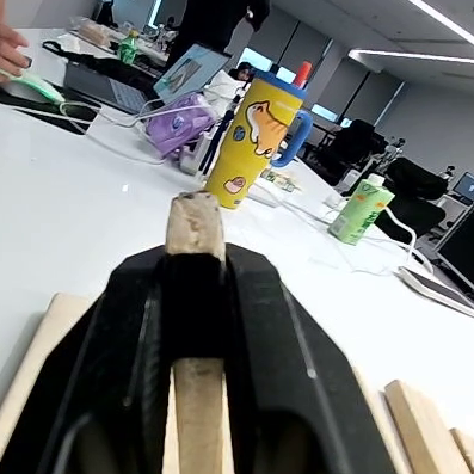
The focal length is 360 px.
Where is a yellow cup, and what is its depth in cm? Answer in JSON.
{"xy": [272, 102], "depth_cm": 51.5}
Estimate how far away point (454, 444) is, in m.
0.277
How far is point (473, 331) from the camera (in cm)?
59.8
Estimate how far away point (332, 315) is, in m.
0.420
